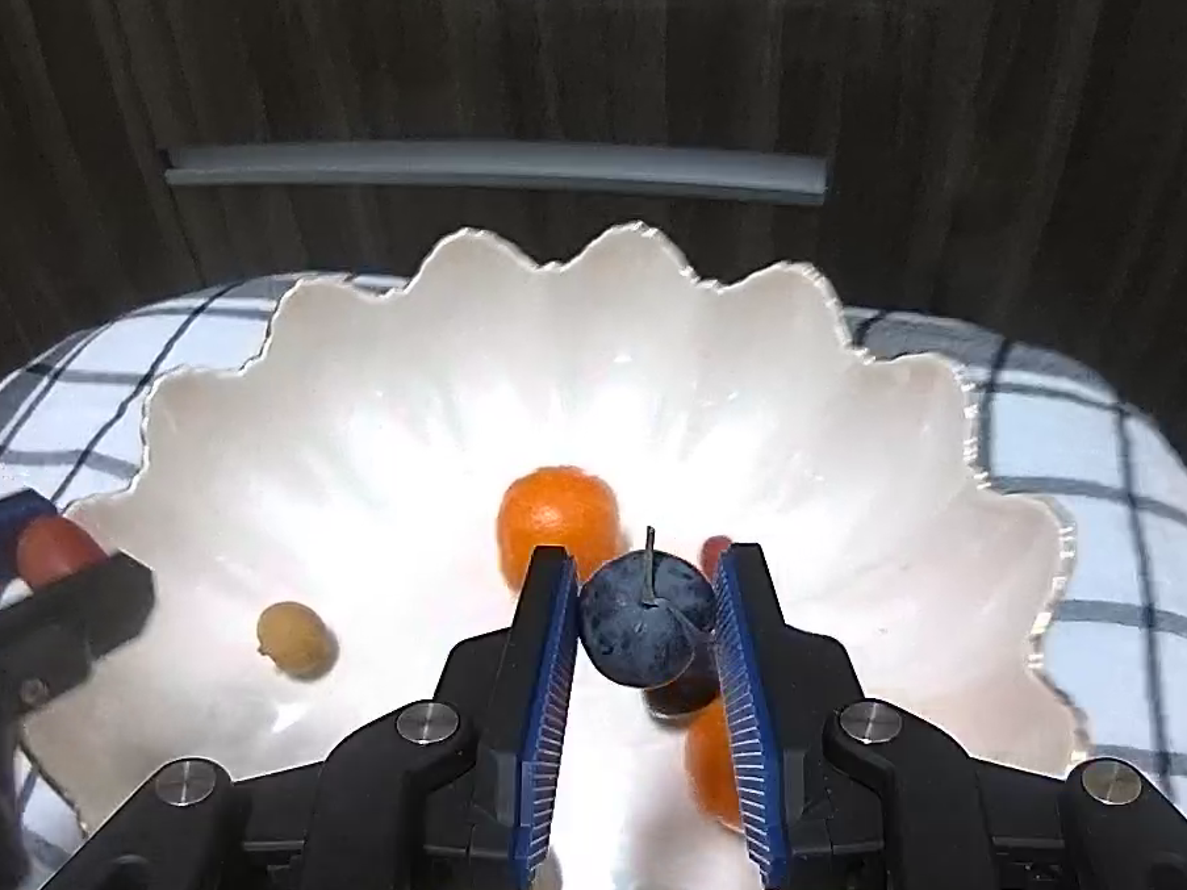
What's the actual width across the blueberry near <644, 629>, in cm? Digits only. 1.9
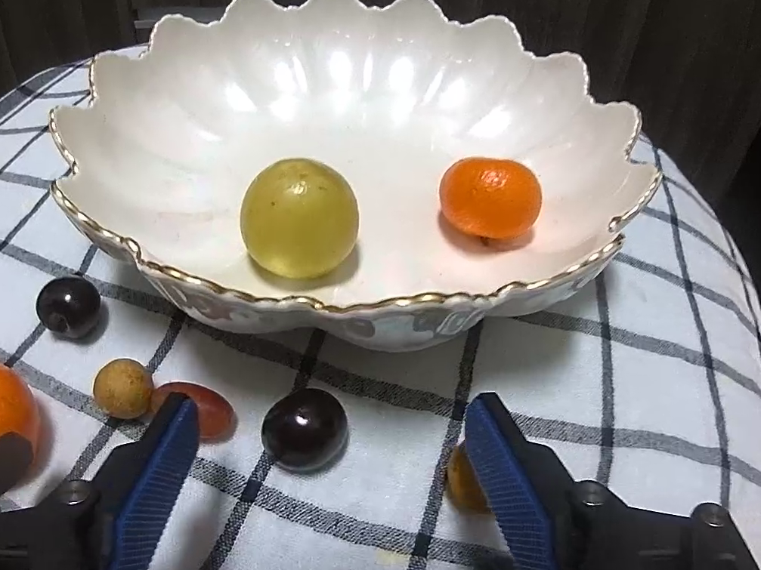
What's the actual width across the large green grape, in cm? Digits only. 4.6
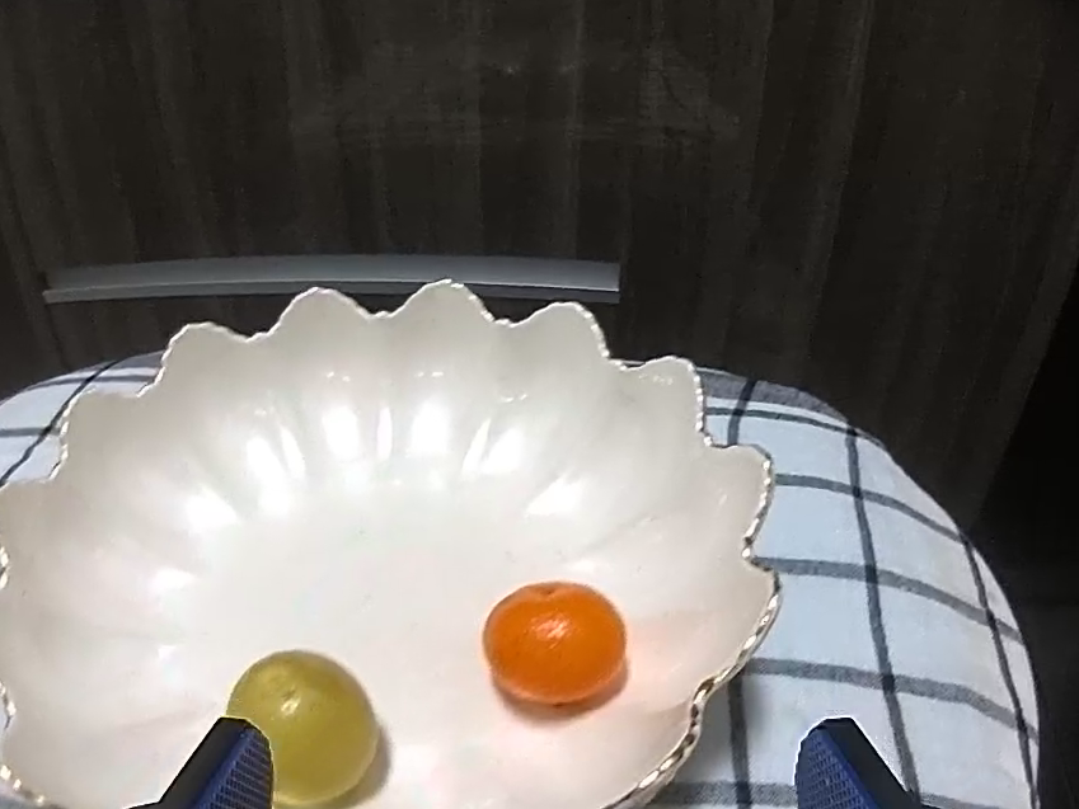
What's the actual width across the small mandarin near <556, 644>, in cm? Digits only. 4.6
